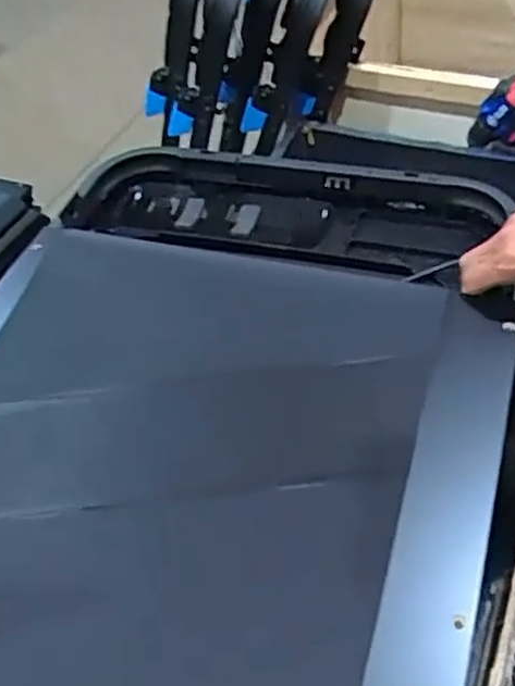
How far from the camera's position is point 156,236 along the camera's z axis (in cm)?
82.0

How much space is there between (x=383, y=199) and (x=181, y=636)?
0.502m

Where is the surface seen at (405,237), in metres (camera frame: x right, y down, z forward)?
(0.157, -0.112, 0.768)

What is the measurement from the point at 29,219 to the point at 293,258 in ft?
4.063

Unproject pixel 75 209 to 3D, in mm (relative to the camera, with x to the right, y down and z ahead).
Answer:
(-196, -145, 804)

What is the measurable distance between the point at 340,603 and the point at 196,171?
53.4cm

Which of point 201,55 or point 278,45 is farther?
point 278,45

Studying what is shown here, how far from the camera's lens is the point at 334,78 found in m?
1.152

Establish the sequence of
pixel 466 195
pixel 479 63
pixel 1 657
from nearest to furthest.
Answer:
pixel 1 657
pixel 466 195
pixel 479 63

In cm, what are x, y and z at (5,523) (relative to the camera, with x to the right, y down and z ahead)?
(-17.8, 12.7, 54.2)

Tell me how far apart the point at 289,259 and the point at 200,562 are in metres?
0.361

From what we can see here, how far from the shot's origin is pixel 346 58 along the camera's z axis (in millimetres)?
1128

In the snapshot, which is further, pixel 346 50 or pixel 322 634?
pixel 346 50

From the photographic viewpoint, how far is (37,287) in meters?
0.751

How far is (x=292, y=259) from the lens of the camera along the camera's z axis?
2.554ft

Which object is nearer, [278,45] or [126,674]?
[126,674]

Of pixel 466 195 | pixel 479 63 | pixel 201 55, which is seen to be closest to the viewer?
pixel 466 195

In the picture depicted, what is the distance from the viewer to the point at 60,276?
0.745 metres

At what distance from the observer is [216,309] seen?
80.4 centimetres

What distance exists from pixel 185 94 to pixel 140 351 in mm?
498

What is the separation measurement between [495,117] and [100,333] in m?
0.624

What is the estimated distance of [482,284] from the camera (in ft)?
2.046

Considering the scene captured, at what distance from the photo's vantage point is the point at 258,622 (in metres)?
0.520
